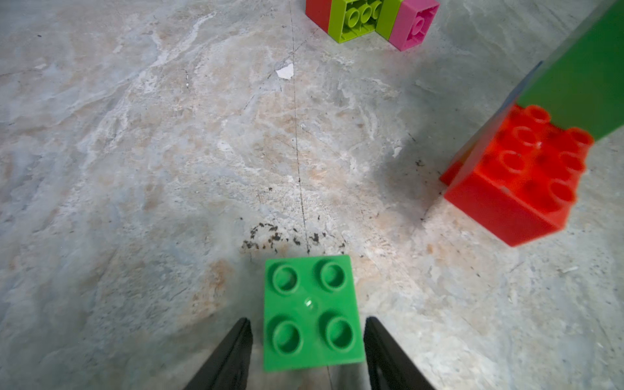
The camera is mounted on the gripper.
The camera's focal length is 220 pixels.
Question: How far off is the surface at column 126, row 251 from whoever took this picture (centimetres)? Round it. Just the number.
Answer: 11

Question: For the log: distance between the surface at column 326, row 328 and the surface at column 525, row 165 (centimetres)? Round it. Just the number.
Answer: 9

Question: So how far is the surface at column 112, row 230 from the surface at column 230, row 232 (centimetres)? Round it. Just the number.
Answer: 6

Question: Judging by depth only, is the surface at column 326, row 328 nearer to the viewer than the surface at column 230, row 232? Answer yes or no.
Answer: Yes.

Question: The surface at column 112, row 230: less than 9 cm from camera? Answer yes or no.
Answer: No.

